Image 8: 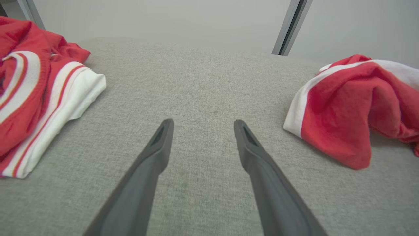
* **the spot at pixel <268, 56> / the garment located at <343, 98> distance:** 214 mm
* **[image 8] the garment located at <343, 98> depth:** 137 mm
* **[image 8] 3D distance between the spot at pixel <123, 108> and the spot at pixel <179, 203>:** 122 mm
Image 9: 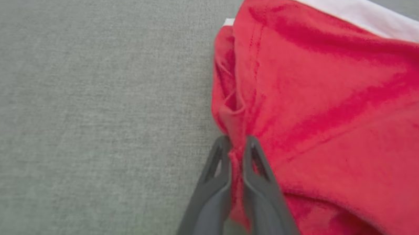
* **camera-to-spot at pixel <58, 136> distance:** 140 mm
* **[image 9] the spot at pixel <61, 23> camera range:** 205 mm
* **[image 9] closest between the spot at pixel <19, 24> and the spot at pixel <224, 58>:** the spot at pixel <224, 58>
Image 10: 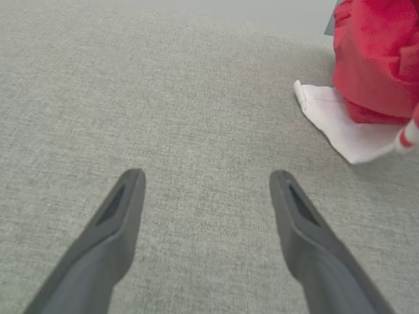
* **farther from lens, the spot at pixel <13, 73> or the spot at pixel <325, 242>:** the spot at pixel <13, 73>
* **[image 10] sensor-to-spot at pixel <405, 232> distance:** 168 mm
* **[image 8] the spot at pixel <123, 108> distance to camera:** 182 mm
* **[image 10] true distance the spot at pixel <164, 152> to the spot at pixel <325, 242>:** 124 mm
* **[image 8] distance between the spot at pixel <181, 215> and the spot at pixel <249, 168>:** 71 mm
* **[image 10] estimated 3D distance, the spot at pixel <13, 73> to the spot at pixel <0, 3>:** 137 mm
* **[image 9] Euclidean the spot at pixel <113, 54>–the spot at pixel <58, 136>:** 65 mm
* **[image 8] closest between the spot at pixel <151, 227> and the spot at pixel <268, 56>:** the spot at pixel <151, 227>
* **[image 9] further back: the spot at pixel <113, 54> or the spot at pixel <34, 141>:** the spot at pixel <113, 54>
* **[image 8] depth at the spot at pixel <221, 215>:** 116 mm
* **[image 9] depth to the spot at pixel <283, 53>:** 158 mm
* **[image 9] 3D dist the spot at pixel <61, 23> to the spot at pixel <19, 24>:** 32 mm
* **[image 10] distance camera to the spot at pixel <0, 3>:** 305 mm
